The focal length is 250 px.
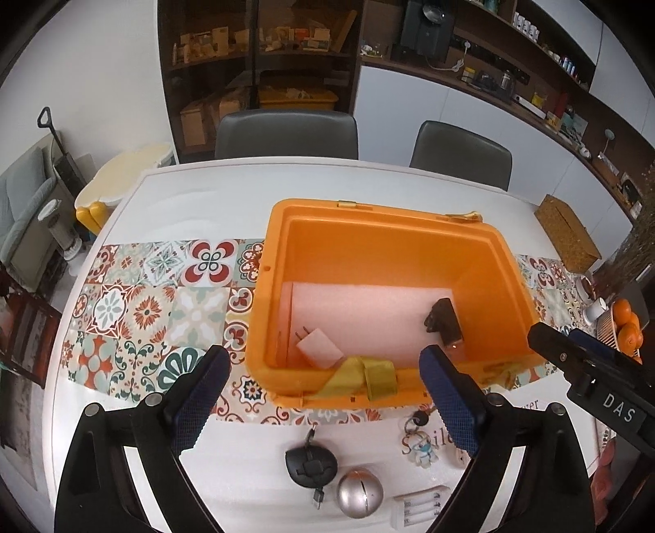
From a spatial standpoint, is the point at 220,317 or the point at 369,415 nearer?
the point at 369,415

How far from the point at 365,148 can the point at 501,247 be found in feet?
3.00

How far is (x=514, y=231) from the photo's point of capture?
0.53 metres

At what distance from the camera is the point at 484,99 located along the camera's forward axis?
75.5cm

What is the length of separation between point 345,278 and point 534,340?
0.849 ft

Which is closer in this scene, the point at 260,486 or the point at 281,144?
the point at 260,486

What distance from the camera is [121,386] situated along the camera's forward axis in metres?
0.25

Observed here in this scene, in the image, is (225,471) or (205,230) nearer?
(225,471)

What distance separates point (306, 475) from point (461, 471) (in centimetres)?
21.1

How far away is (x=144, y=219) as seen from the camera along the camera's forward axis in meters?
0.43

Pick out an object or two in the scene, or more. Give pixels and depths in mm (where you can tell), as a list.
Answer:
- white plug charger (319, 349): 286 mm
- small figure keychain (422, 445): 234 mm
- black retractable cable reel (311, 465)
- black bike light (444, 326): 315 mm
- tiled runner (135, 312): 317 mm
- silver ball (360, 494): 197 mm

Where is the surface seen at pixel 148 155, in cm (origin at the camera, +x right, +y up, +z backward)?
(-102.2, 71.9, -106.8)

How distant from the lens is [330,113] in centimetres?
55.7

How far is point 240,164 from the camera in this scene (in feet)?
1.85

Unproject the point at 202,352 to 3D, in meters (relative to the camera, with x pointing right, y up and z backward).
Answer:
(-0.164, -0.099, -0.300)

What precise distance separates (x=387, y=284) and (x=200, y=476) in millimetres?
371

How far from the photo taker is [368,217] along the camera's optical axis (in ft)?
0.89

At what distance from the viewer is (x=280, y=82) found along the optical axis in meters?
1.04
